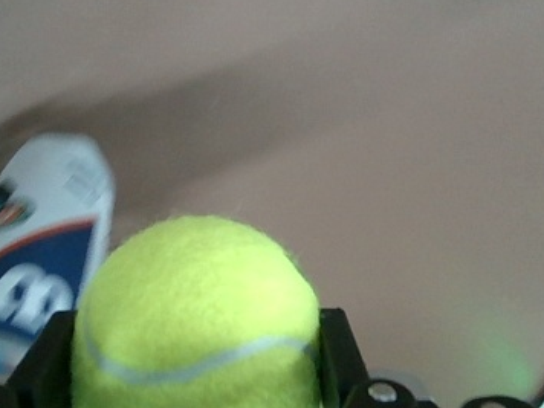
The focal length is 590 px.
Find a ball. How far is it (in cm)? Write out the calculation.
Position in the image: (194, 335)
Edge pixels: (72, 348), (318, 348)
Size in the image = 318 - 72 = 246 px
Real size ~ 5.8 cm
Distance = focal length * real size / size in the image = 590 * 5.8 / 246 = 13.9 cm
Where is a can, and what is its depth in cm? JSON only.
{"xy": [9, 274], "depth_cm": 27.6}
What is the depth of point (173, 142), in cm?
42.4
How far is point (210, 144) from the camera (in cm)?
42.8
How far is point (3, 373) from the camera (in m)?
0.250
